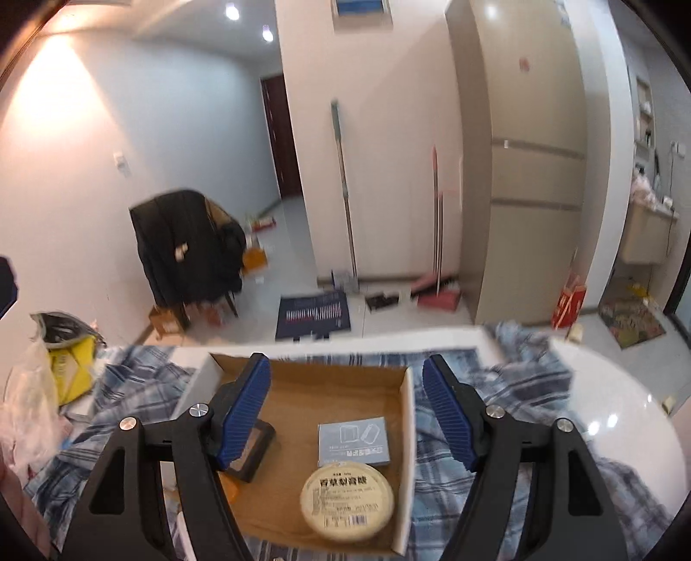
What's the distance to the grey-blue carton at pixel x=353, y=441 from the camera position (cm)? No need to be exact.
21

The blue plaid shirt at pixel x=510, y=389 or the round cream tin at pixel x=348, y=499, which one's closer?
round cream tin

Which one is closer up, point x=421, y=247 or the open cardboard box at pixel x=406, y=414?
open cardboard box at pixel x=406, y=414

